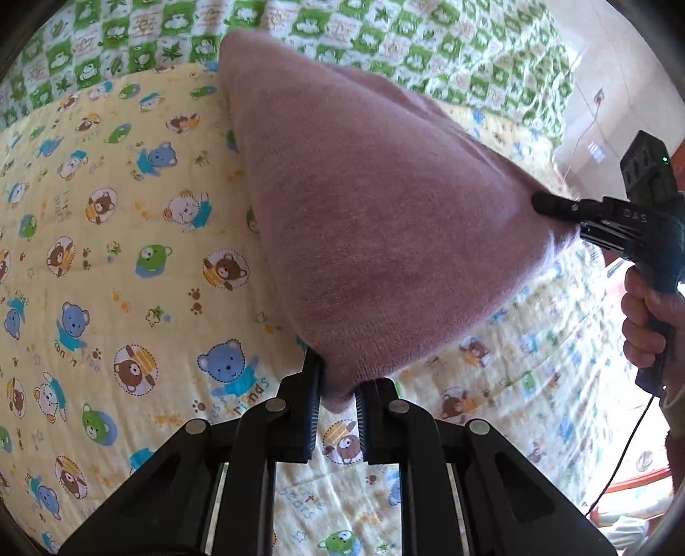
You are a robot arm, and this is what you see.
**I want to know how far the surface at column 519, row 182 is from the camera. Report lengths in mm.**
Roughly 174 millimeters.

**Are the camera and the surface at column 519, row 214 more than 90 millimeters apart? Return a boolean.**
True

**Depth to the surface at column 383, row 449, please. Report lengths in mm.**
Roughly 64 millimeters.

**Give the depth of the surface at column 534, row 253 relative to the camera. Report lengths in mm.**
Roughly 139 millimeters.

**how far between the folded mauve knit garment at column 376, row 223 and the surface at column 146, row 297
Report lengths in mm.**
Roughly 149 millimeters.

